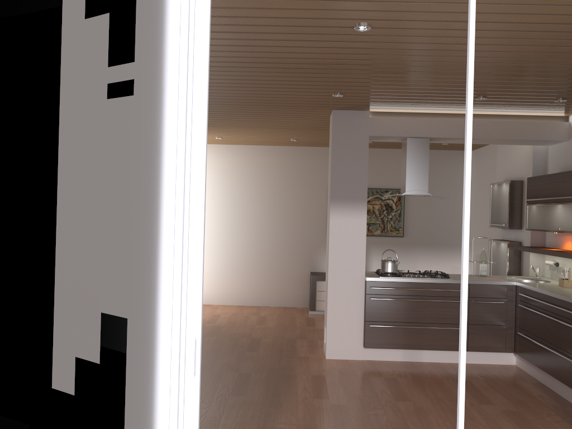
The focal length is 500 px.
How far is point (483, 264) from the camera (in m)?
5.603
